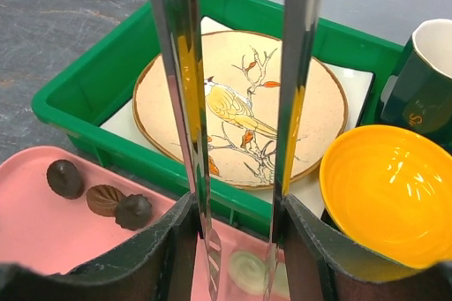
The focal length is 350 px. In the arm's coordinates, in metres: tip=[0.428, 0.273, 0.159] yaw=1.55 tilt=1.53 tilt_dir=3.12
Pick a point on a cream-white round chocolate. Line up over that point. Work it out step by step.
Cream-white round chocolate: at (248, 271)
Going straight down, the gripper lands at: (225, 295)
Offset right in the picture ≈ 0.016 m
Offset up in the picture ≈ 0.014 m
Picture right, in the arm's axes = (cos(yaw), sin(yaw)) = (cos(1.55), sin(1.55)) = (0.021, 1.000)
Picture up, in the arm's axes = (-sin(yaw), cos(yaw)) = (-1.000, 0.021)
Move = offset right × picture right + offset up × picture up = 0.016 × (0.021, 1.000) + 0.014 × (-1.000, 0.021) = (-0.014, 0.016) m
New position = tip + move = (0.428, 0.273) + (-0.014, 0.016) = (0.414, 0.289) m
Length of the move = √((-0.014)² + 0.016²) = 0.021 m
Lined up to begin with (within 0.02 m)? 0.021 ≥ 0.02, so no
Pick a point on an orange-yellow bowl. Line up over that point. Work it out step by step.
Orange-yellow bowl: at (401, 194)
Going straight down, the gripper lands at: (225, 295)
Offset right in the picture ≈ 0.143 m
Offset up in the picture ≈ 0.076 m
Picture right, in the arm's axes = (cos(yaw), sin(yaw)) = (cos(1.55), sin(1.55)) = (0.021, 1.000)
Picture up, in the arm's axes = (-sin(yaw), cos(yaw)) = (-1.000, 0.021)
Move = offset right × picture right + offset up × picture up = 0.143 × (0.021, 1.000) + 0.076 × (-1.000, 0.021) = (-0.073, 0.145) m
New position = tip + move = (0.428, 0.273) + (-0.073, 0.145) = (0.355, 0.418) m
Length of the move = √((-0.073)² + 0.145²) = 0.162 m
Lined up to begin with (within 0.02 m)? 0.162 ≥ 0.02, so no
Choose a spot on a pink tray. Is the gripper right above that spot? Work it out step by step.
Pink tray: at (17, 216)
Going straight down, the gripper lands at: (225, 295)
Offset right in the picture ≈ -0.171 m
Offset up in the picture ≈ 0.057 m
Picture right, in the arm's axes = (cos(yaw), sin(yaw)) = (cos(1.55), sin(1.55)) = (0.021, 1.000)
Picture up, in the arm's axes = (-sin(yaw), cos(yaw)) = (-1.000, 0.021)
Move = offset right × picture right + offset up × picture up = -0.171 × (0.021, 1.000) + 0.057 × (-1.000, 0.021) = (-0.061, -0.170) m
New position = tip + move = (0.428, 0.273) + (-0.061, -0.170) = (0.367, 0.103) m
Length of the move = √((-0.061)² + (-0.170)²) = 0.181 m
Lined up (within 0.02 m)? 0.181 ≥ 0.02, so no
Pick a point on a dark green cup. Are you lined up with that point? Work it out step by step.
Dark green cup: at (449, 84)
Going straight down, the gripper lands at: (225, 295)
Offset right in the picture ≈ 0.157 m
Offset up in the picture ≈ 0.122 m
Picture right, in the arm's axes = (cos(yaw), sin(yaw)) = (cos(1.55), sin(1.55)) = (0.021, 1.000)
Picture up, in the arm's axes = (-sin(yaw), cos(yaw)) = (-1.000, 0.021)
Move = offset right × picture right + offset up × picture up = 0.157 × (0.021, 1.000) + 0.122 × (-1.000, 0.021) = (-0.119, 0.160) m
New position = tip + move = (0.428, 0.273) + (-0.119, 0.160) = (0.309, 0.433) m
Length of the move = √((-0.119)² + 0.160²) = 0.199 m
Lined up (within 0.02 m)? 0.199 ≥ 0.02, so no
